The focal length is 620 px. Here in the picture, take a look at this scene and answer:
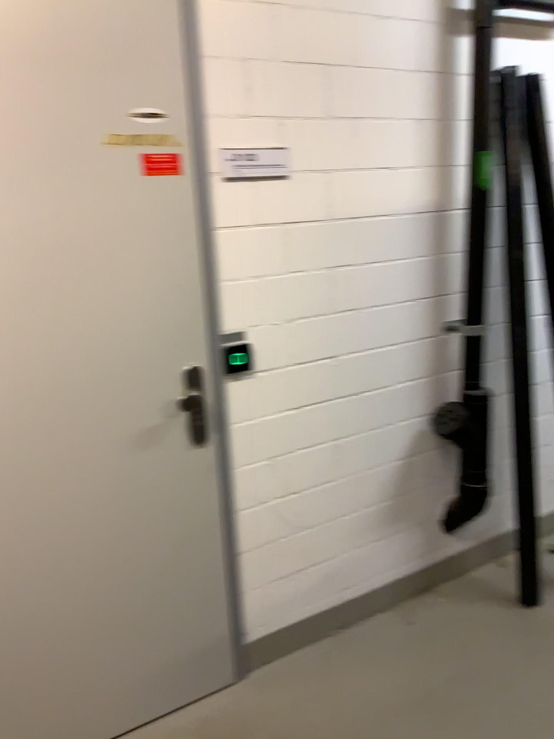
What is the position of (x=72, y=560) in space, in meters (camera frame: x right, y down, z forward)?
(-0.56, 0.55, 1.70)

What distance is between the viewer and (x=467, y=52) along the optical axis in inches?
79.9

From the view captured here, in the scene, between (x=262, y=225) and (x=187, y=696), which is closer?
(x=262, y=225)

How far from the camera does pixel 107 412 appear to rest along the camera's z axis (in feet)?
5.49

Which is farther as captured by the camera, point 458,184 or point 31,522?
point 458,184

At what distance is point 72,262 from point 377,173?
1005 millimetres

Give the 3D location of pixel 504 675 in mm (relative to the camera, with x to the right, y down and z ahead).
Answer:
(757, 1036, 2037)

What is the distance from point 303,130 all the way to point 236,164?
0.80 feet

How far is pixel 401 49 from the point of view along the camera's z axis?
193cm

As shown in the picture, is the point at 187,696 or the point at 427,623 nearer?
the point at 187,696

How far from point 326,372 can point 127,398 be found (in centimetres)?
67

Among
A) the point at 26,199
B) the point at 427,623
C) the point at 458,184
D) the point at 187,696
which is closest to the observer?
the point at 26,199

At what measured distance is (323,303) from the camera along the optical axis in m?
1.97

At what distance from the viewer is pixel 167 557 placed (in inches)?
72.8

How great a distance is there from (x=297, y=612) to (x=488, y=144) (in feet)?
5.74

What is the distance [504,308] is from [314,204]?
0.82 metres

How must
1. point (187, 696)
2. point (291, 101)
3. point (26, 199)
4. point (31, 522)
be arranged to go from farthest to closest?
point (187, 696) > point (291, 101) > point (31, 522) > point (26, 199)

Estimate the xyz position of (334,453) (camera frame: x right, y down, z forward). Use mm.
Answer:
(202, 314, 2111)

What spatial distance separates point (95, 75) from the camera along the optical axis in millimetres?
1496

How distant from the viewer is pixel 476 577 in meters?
2.54

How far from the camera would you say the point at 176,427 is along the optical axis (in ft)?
5.86

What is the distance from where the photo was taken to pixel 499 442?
233cm

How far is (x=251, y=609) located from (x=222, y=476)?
51cm
